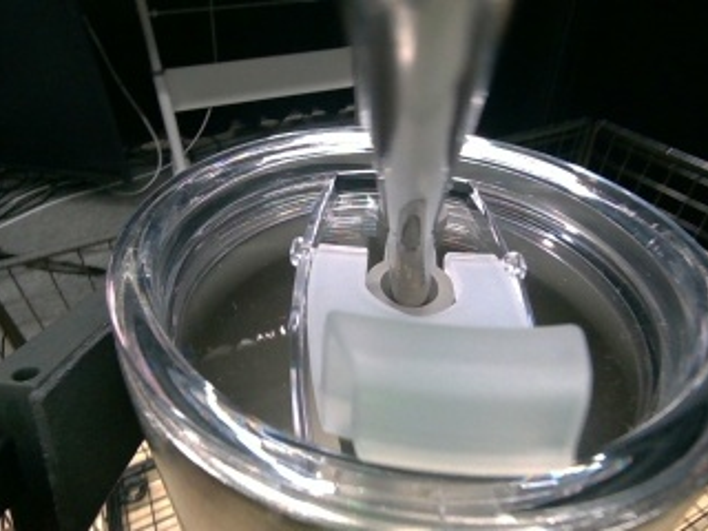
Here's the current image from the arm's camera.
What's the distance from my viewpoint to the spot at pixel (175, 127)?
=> approximately 1721 millimetres
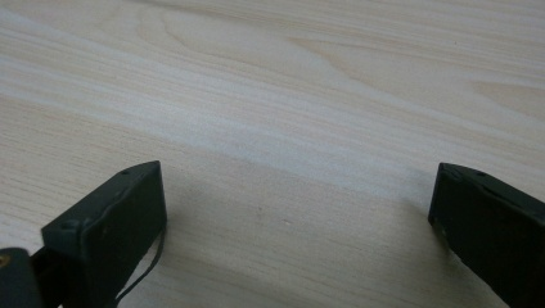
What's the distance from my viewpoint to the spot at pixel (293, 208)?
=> approximately 101 millimetres
